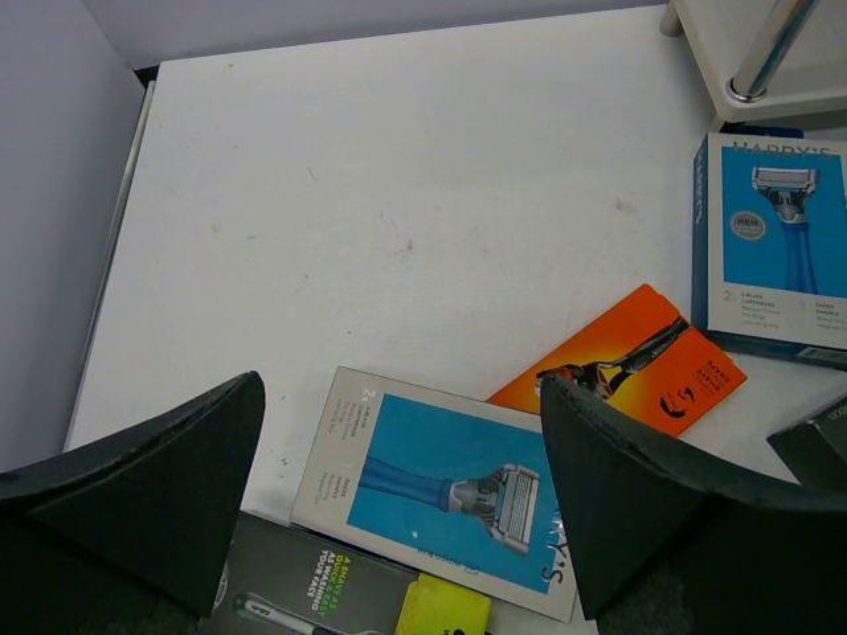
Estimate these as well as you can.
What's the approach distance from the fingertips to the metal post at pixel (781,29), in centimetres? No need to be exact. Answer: roughly 31cm
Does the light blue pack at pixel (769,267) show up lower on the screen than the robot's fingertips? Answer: nope
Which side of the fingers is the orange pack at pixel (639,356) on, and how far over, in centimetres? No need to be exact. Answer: 16cm right
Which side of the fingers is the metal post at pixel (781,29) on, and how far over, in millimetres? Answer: 255mm right
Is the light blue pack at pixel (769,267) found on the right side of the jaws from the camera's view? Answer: yep
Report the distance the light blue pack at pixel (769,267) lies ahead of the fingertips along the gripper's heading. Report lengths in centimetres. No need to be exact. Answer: roughly 20cm
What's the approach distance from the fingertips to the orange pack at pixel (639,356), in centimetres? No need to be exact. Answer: roughly 14cm
